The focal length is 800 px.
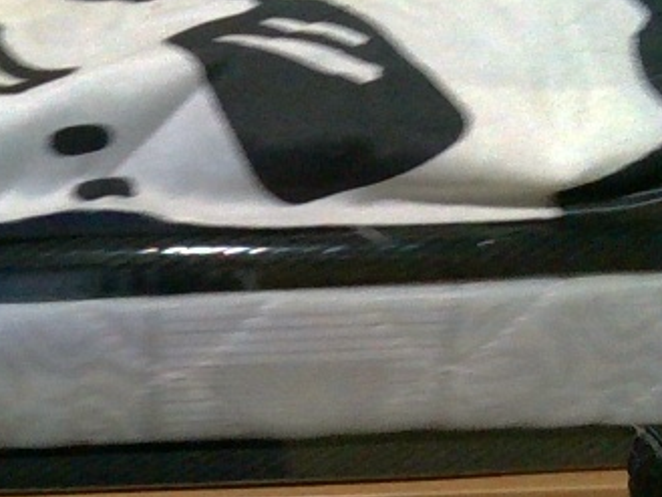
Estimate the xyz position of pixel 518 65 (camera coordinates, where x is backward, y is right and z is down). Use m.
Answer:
(-0.258, 0.057, -0.056)

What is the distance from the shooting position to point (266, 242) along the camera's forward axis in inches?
8.58

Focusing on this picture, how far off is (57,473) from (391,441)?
105mm

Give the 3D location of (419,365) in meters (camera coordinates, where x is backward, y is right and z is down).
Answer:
(-0.245, 0.026, 0.035)

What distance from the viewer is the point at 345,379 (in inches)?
9.58

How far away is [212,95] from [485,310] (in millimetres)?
100

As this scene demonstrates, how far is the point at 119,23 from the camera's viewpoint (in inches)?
10.37

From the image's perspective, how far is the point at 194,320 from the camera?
225 mm

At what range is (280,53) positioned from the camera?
0.797 feet

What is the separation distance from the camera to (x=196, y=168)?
0.721 ft

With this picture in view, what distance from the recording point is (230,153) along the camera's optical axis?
0.222 metres

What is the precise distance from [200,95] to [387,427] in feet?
0.386

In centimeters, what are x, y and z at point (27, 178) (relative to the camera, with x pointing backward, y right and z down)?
(-21.4, -8.4, -2.0)

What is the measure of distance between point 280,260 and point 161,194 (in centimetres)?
3.7

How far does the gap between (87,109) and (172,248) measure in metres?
0.045

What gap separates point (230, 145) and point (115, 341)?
64 mm

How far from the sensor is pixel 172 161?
0.219 m

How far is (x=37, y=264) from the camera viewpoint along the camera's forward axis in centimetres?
21.0
